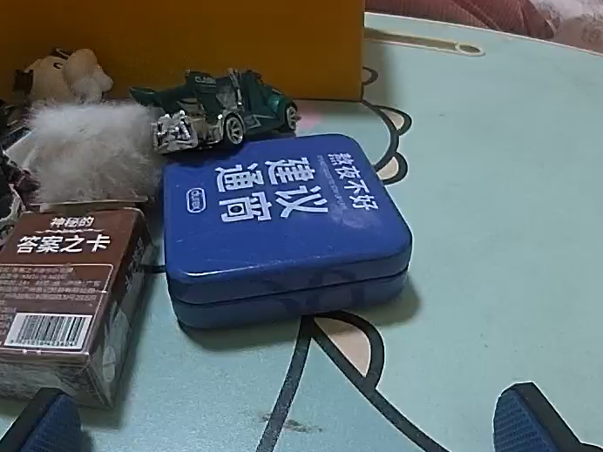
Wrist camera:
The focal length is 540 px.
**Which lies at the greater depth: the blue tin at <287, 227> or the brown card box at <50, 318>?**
the blue tin

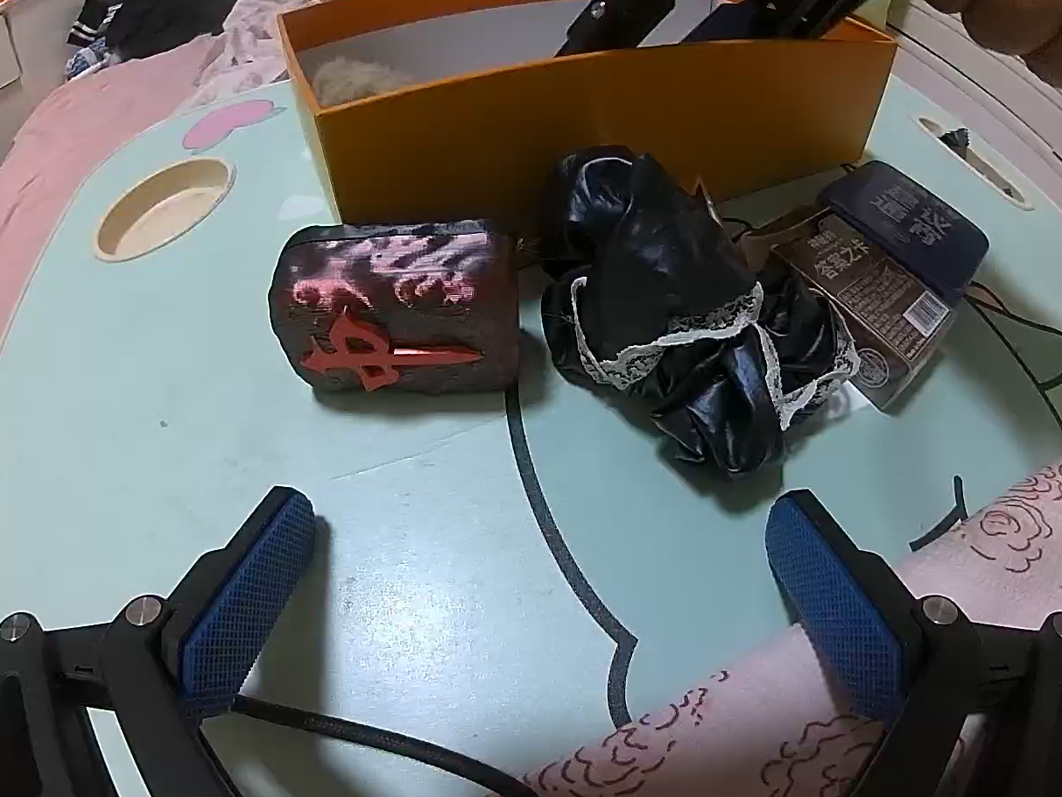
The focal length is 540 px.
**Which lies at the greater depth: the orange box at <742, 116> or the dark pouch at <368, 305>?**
the orange box

